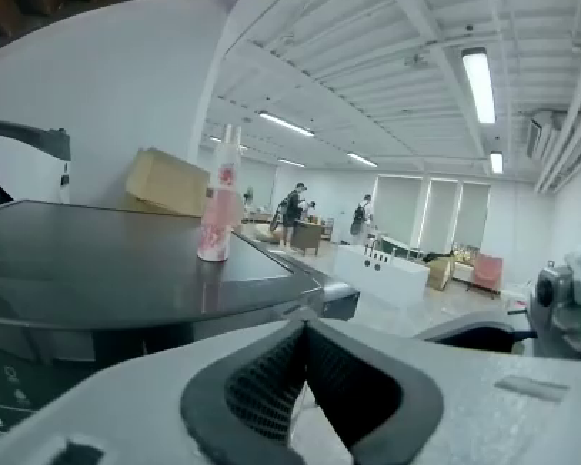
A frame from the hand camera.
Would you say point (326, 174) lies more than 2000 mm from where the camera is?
yes
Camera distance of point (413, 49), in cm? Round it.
141 cm
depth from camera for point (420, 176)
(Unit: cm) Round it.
453 cm
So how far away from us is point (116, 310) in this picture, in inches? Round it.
6 in
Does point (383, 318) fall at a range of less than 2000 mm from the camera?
no
